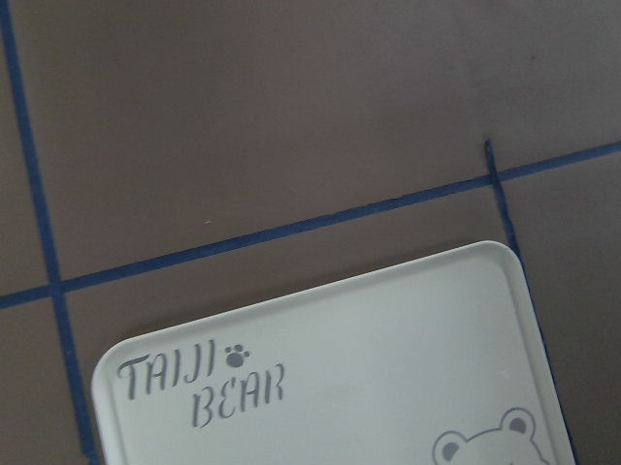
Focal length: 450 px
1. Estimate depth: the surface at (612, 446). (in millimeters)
427 mm
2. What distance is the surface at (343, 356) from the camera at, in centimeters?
39.5 cm
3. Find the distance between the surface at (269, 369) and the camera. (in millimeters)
383 mm
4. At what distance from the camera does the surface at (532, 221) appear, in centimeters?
44.0 cm
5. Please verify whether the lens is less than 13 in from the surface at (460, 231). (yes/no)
No
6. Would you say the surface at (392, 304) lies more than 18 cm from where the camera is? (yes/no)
Yes
